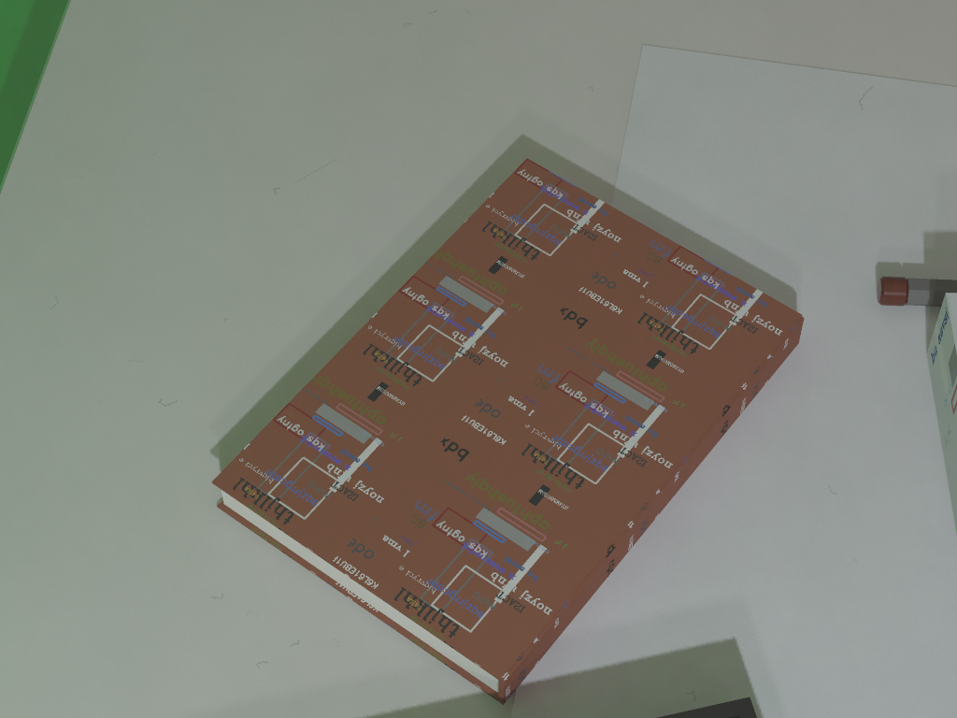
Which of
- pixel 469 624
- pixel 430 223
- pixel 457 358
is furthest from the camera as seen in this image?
pixel 430 223

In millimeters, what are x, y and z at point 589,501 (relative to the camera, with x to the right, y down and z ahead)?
(37, 47, 664)

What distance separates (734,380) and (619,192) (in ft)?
0.35

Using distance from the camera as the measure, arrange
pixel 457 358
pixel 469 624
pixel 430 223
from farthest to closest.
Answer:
pixel 430 223 → pixel 457 358 → pixel 469 624

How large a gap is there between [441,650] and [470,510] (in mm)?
47

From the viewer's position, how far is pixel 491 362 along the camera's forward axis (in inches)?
27.42

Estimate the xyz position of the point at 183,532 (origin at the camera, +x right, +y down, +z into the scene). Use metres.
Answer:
(-0.100, 0.059, 0.678)

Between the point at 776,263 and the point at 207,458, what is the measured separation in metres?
0.22

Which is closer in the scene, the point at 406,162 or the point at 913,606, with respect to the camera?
the point at 913,606

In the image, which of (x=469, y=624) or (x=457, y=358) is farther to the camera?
(x=457, y=358)

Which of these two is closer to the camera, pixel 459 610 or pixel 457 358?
pixel 459 610

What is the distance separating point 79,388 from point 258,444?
3.06 inches

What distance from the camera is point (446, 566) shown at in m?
0.65

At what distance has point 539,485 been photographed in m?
0.67

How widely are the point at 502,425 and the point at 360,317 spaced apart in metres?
0.08

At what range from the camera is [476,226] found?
731mm

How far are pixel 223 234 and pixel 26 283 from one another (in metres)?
0.07

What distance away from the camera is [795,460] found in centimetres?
69.3

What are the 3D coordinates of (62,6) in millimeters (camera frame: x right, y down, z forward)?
(-207, -175, 994)

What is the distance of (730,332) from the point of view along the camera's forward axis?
70.3 cm

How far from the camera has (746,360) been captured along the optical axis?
0.70 meters

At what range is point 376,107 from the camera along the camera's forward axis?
0.79 meters

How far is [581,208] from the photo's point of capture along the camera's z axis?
0.74 metres
